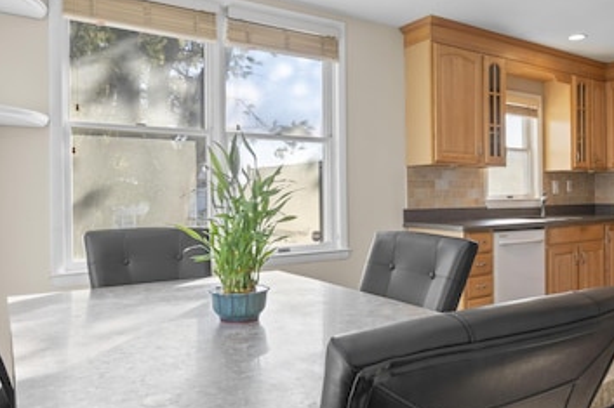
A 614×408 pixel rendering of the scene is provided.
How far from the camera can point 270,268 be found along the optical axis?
347 centimetres

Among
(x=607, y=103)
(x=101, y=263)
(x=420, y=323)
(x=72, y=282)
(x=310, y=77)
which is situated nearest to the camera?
(x=420, y=323)

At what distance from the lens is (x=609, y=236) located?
14.6 ft

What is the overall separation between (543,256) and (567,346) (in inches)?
147

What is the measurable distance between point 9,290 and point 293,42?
2.10 m

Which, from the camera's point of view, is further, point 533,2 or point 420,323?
point 533,2

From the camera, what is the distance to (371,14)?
3.69 meters

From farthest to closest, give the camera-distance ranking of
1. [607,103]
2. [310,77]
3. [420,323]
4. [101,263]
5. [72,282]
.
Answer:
[607,103], [310,77], [72,282], [101,263], [420,323]

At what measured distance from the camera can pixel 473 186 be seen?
4.40 m

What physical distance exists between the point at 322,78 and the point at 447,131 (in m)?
0.98

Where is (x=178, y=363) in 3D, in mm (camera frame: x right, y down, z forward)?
(-247, 317, 1128)

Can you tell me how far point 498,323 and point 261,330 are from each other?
936 mm

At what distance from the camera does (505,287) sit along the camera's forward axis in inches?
147

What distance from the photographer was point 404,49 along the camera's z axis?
4.00 m

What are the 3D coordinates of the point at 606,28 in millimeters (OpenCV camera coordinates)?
(2274, -1339, 3772)

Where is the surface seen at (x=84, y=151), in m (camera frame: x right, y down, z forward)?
(-1.14, -0.28, 3.03)

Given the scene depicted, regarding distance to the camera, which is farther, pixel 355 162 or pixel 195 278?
pixel 355 162

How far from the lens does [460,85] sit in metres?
3.87

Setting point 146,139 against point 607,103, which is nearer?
point 146,139

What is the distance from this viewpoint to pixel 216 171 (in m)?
1.49

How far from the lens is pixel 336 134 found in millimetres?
3746

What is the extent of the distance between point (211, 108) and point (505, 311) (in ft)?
9.78

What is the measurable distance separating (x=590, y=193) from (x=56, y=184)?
4796mm
